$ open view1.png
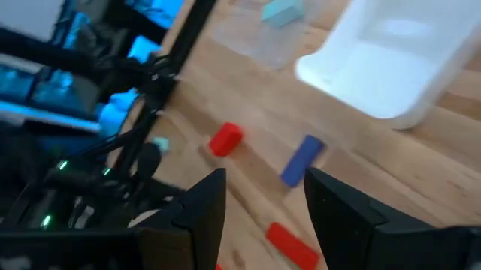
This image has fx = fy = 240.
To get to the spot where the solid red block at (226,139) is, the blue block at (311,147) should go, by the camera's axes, 123mm left, 9mm up and 94mm forward.
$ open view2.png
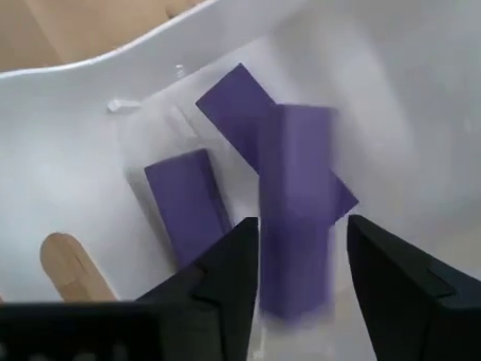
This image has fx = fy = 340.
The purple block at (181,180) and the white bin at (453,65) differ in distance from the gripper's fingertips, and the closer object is the purple block.
